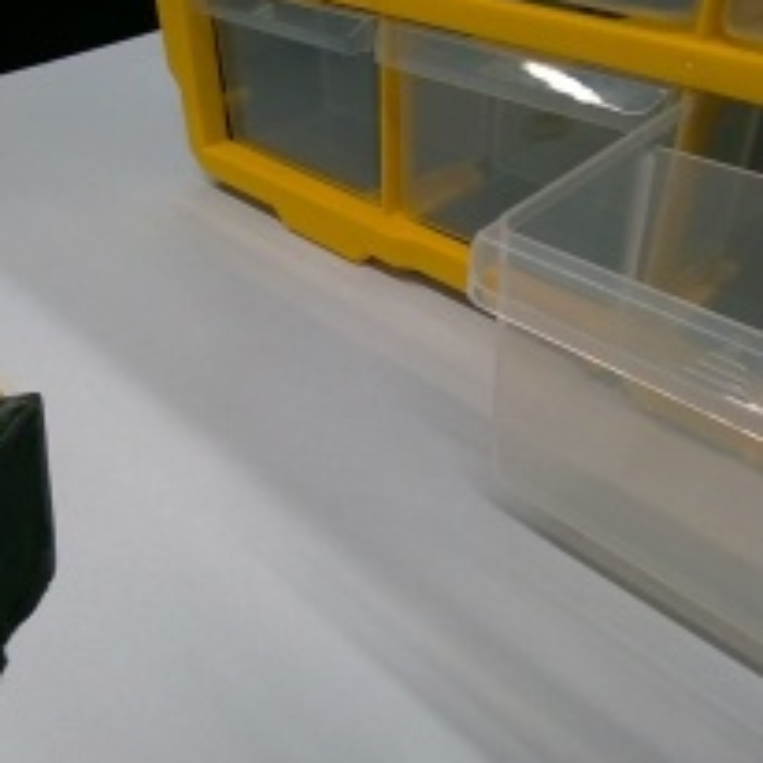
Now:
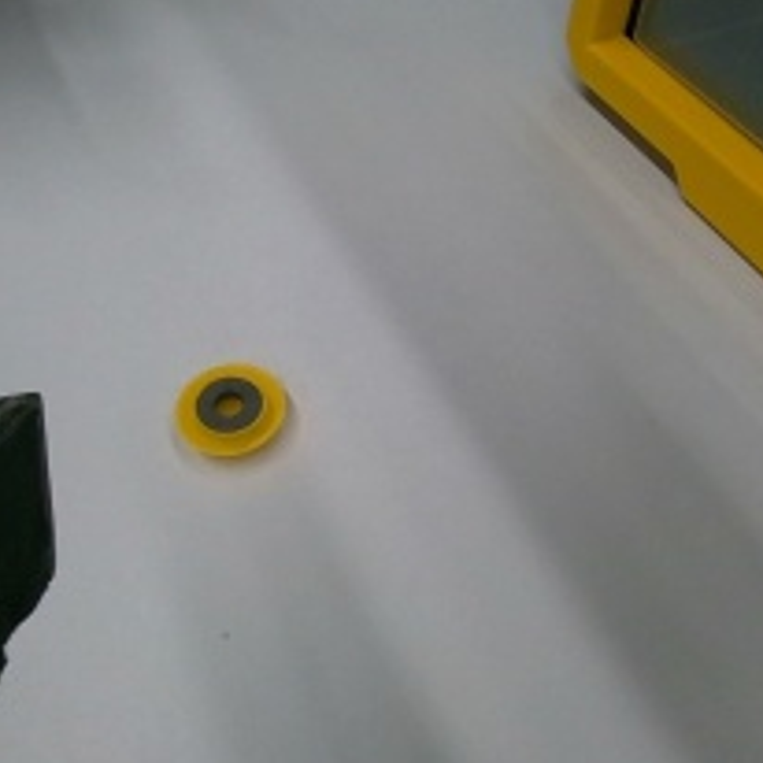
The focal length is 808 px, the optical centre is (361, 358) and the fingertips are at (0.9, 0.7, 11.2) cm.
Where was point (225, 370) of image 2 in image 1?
out of view
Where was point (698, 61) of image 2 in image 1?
[281, 145]
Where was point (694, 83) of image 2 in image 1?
[277, 156]
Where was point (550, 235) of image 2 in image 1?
[194, 265]
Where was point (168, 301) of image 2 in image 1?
out of view
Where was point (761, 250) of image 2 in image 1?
[335, 240]
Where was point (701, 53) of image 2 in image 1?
[283, 141]
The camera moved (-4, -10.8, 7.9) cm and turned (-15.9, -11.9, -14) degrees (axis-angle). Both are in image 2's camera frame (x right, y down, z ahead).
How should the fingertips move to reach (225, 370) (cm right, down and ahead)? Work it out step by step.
In image 1: out of view, so can't triangulate
Estimated depth ≈ 22.8 cm
Right of the camera = (x − centre x) × depth ÷ focal length = (225 − 361) × 22.8 ÷ 808 = -3.8 cm
Down from the camera = (y − centre y) × depth ÷ focal length = (370 − 358) × 22.8 ÷ 808 = 0.3 cm
Offset = (right, down, depth) − fingertips = (-3.8, 0.3, 22.8) − (0.9, 0.7, 11.2) = (-4.7, -0.4, 11.6) cm
Would closing now pinch that exact spot? no
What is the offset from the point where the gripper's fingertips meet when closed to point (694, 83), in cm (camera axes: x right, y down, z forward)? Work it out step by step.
In image 1: (277, 156)
Lens distortion: small
Without the rotation = (277, 156) rotated by (15.9, 11.9, 14) degrees = (533, -103)
Shift in y = -103 − 83 = -186 px
Pixels from centre = -103 − 358 = -461 px
Depth = (focal length × move down − pixels from centre × move ahead) ÷ shift = (808 × (-10.8) − (-461) × 7.9) ÷ (-186) = (-8726.4 − (-3641.9)) ÷ (-186) = -5084.5 ÷ (-186) = 27.3 cm
Right of the camera = (x − centre x) × depth ÷ focal length = (694 − 361) × 27.3 ÷ 808 = 11.3 cm
Down from the camera = (y − centre y) × depth ÷ focal length = (83 − 358) × 27.3 ÷ 808 = -9.3 cm
Offset = (right, down, depth) − fingertips = (11.3, -9.3, 27.3) − (0.9, 0.7, 11.2) = (10.4, -10.0, 16.1) cm
Would closing now pinch that exact spot? no
